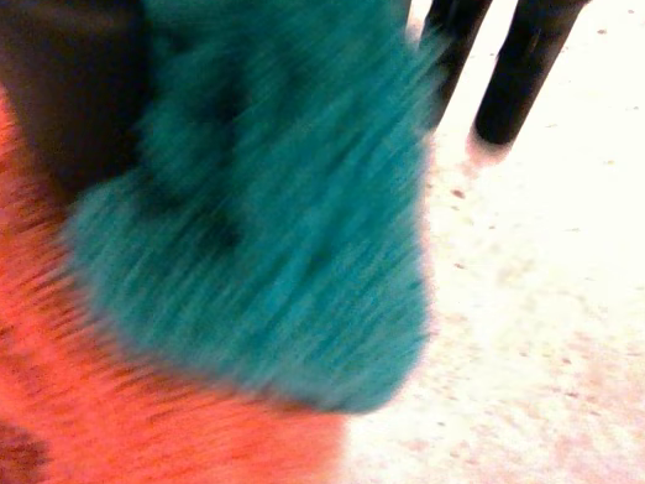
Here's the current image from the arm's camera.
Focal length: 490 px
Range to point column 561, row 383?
About 565 mm from the camera.
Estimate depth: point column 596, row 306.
561 mm or so.
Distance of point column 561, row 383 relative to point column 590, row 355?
~45 mm
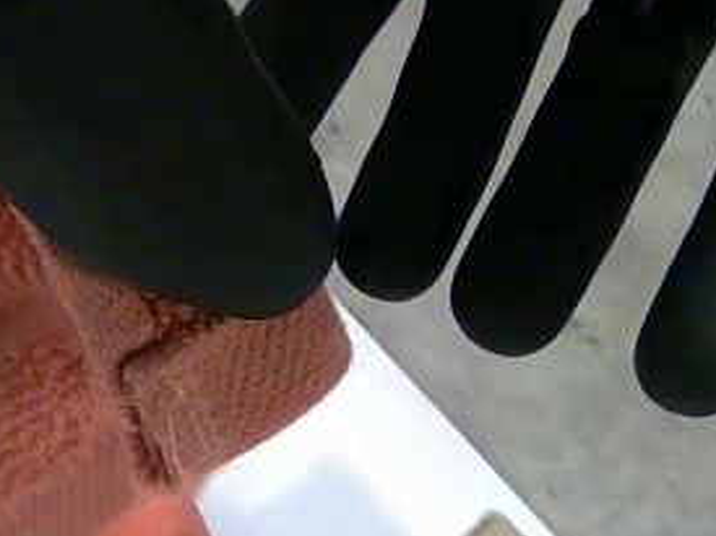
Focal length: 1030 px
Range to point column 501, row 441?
About 696 mm from the camera.
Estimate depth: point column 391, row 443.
595 mm or so.
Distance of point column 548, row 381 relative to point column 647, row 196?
~136 mm
